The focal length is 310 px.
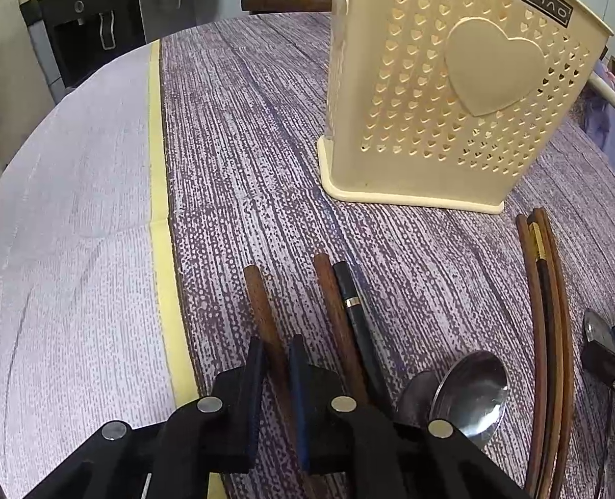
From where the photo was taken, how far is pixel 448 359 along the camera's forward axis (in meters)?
0.130

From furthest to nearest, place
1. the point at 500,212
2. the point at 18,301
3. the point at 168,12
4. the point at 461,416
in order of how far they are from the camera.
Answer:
the point at 168,12 > the point at 500,212 > the point at 18,301 > the point at 461,416

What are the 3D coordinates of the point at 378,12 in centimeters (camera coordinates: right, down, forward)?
(2.9, -8.8, 9.0)

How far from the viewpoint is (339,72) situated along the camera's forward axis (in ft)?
0.417

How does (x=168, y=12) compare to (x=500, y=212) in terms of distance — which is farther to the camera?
(x=168, y=12)

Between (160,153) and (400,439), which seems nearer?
(400,439)

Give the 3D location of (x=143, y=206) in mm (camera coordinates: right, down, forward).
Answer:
(-95, -26, 164)

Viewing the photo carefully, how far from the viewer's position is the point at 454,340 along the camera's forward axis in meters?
0.136

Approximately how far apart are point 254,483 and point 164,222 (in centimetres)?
13.7

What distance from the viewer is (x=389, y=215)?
0.174 metres

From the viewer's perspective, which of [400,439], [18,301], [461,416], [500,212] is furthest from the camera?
[500,212]

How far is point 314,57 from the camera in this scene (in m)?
0.303

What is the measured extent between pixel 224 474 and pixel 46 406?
92mm

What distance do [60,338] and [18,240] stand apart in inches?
3.60

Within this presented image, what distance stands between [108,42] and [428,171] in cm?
77.7

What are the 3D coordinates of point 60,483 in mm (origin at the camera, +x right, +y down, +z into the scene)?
(-48, 47, 34)

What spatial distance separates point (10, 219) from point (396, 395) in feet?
0.886

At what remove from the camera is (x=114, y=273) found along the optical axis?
0.138 metres

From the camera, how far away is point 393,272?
0.155m

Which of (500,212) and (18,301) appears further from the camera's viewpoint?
(500,212)

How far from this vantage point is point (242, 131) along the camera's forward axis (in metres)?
0.209

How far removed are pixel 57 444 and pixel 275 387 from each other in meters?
0.108

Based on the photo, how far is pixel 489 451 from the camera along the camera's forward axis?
0.345ft
